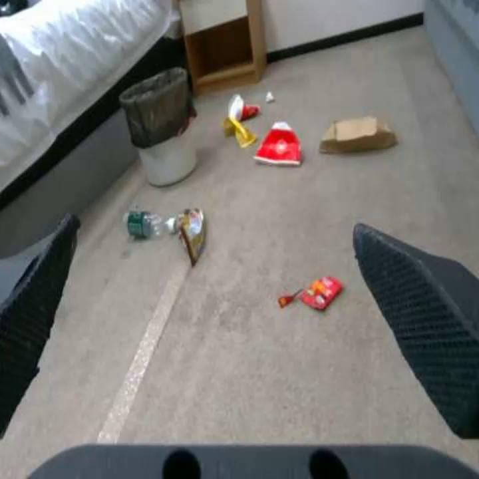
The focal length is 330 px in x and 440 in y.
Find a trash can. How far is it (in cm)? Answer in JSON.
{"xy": [157, 105], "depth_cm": 105.8}
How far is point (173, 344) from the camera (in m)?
0.662
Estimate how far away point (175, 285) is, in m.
0.794
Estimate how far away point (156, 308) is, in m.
0.756
